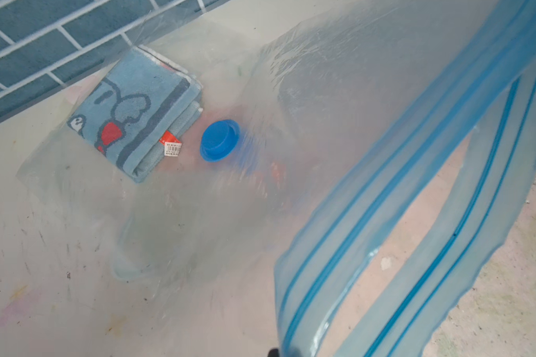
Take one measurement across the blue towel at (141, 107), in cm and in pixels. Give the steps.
Actual size ~ 14.6 cm
Endpoints: (102, 153), (177, 66)
Apparent size = sqrt((177 - 102)**2 + (153 - 66)**2) = 115 px
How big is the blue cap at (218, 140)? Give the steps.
Actual size ~ 5.3 cm
Endpoints: (208, 161), (229, 119)
Apparent size = sqrt((229 - 208)**2 + (161 - 119)**2) = 47 px
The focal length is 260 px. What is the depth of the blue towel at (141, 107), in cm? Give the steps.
Distance = focal length * actual size / apparent size = 260 * 14.6 / 115 = 33.0 cm
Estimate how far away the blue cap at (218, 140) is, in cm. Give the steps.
Distance = focal length * actual size / apparent size = 260 * 5.3 / 47 = 29.3 cm
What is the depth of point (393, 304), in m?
0.243
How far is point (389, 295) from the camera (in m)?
0.246
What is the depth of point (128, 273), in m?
0.289
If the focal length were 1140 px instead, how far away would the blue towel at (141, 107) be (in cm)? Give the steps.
Distance = focal length * actual size / apparent size = 1140 * 14.6 / 115 = 144.7 cm
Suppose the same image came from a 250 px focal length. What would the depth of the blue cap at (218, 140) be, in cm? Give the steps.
Distance = focal length * actual size / apparent size = 250 * 5.3 / 47 = 28.2 cm
